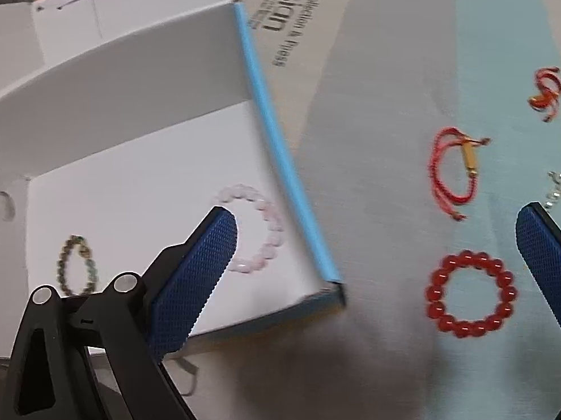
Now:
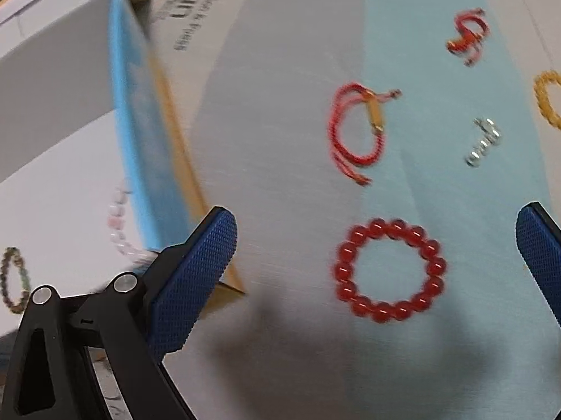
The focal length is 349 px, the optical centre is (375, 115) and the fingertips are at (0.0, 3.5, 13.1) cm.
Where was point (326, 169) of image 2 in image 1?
[426, 203]
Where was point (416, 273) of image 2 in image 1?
[493, 298]
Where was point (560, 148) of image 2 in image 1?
out of view
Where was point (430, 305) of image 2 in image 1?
[501, 326]
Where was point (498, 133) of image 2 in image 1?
out of view
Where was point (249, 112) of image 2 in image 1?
[355, 140]
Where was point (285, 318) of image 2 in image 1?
[379, 329]
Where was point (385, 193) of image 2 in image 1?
[474, 228]
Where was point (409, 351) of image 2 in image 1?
[480, 363]
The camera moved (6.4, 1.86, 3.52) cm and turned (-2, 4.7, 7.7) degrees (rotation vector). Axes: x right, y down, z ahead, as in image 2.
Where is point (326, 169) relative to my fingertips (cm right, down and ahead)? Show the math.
Match in image 1: (426, 203)
Lens distortion: small
With the camera's turn undone = (426, 203) rotated by (2, -4.7, -7.7) degrees = (407, 184)
Disparity in x = 407 - 326 = 81 px
Pixels from centre = 407 - 375 = 32 px
Depth = (focal length * move right - pixels from centre * move ahead) / disparity = (349 * 6.4 - 32 * 3.52) / 81 = (2233.6 - 112.64) / 81 = 2120.96 / 81 = 26.2 cm
Right of the camera = (x - centre x) * depth / focal length = (326 - 375) * 26.2 / 349 = -3.7 cm
Down from the camera = (y - centre y) * depth / focal length = (169 - 115) * 26.2 / 349 = 4.1 cm
Offset = (right, down, depth) - fingertips = (-3.7, 4.1, 26.2) - (0.0, 3.5, 13.1) = (-3.7, 0.6, 13.1) cm
Is that point where the fingertips would close? no
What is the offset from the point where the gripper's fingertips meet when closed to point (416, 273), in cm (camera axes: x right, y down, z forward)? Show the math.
Match in image 1: (493, 298)
Lens distortion: too large to triangulate
Estimated depth ≈ 21.5 cm
Right of the camera ≈ 2.8 cm
Down from the camera ≈ 10.5 cm
Offset = (right, down, depth) - fingertips = (2.8, 10.5, 21.5) - (0.0, 3.5, 13.1) = (2.8, 7.0, 8.4) cm
Is that point where the fingertips would close? no
